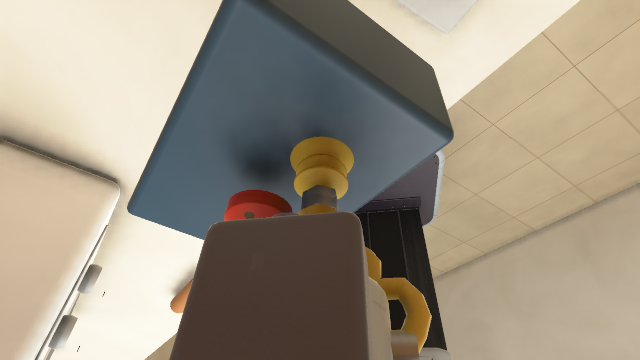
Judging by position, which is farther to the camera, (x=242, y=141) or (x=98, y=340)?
(x=98, y=340)

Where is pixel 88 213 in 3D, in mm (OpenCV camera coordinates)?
(-273, 40, 409)

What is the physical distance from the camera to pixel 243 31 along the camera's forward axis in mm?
98

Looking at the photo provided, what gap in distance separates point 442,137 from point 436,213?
153.0 cm

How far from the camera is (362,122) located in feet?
0.397

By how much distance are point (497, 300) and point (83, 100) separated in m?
2.323

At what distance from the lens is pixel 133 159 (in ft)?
1.400

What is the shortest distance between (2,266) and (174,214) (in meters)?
0.300

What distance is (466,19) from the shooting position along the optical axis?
290mm

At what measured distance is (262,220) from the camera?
6.9cm

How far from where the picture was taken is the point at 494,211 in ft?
6.387

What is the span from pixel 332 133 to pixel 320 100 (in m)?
0.015

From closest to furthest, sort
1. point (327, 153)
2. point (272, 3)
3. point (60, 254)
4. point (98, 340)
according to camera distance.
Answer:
1. point (272, 3)
2. point (327, 153)
3. point (60, 254)
4. point (98, 340)

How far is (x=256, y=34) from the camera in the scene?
0.099 m

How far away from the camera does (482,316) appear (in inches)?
83.92

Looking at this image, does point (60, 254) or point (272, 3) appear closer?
point (272, 3)

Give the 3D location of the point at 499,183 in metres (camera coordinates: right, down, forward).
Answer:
(0.917, 0.018, 1.772)

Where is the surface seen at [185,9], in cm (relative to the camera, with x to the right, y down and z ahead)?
(-11.3, -14.3, 29.1)

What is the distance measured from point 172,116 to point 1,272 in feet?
1.145

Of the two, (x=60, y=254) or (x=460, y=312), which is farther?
(x=460, y=312)

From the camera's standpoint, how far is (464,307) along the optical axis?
2.257 metres

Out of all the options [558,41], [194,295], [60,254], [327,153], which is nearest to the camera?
[194,295]

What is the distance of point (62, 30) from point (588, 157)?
1981mm
